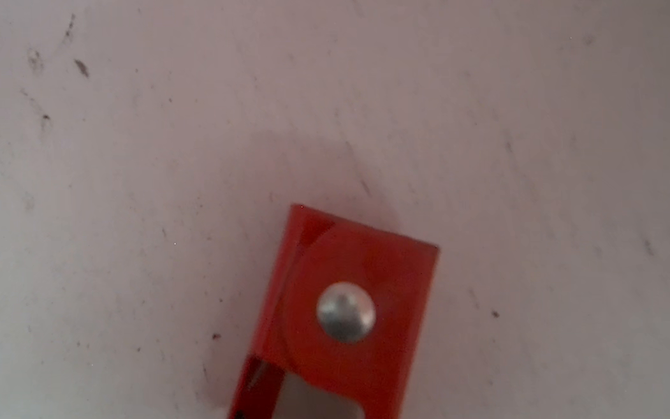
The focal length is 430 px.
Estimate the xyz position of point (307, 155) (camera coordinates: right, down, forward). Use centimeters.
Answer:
(-0.8, -1.3, 10.9)

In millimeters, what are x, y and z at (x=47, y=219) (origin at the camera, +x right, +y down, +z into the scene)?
(-81, 3, 106)

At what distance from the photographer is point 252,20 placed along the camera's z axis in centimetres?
10.8

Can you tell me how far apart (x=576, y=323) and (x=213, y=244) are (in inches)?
3.25

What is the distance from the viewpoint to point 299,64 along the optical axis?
109 millimetres

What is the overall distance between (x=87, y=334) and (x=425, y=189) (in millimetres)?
95

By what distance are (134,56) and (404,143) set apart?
0.074 meters

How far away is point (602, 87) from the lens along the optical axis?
11.1 cm

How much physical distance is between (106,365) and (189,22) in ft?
0.296

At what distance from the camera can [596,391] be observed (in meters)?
0.110

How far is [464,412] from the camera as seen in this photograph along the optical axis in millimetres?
110

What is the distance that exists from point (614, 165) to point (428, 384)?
59 mm

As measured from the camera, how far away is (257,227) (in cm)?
10.8

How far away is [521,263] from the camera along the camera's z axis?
0.110 meters

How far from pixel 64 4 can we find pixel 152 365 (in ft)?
0.322

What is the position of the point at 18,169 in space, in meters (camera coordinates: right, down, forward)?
(-0.091, -0.011, 0.106)

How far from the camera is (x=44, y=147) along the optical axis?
0.106 m

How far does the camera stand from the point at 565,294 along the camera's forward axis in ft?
0.361
